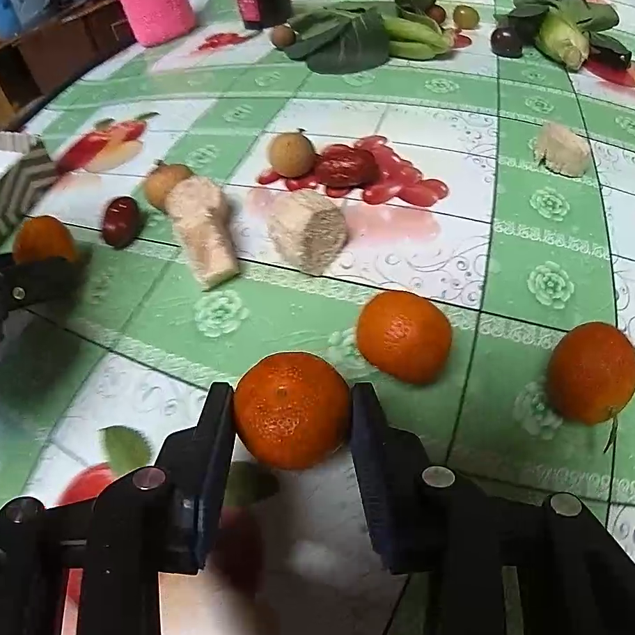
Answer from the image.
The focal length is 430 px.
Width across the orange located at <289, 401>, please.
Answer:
3.1 cm.
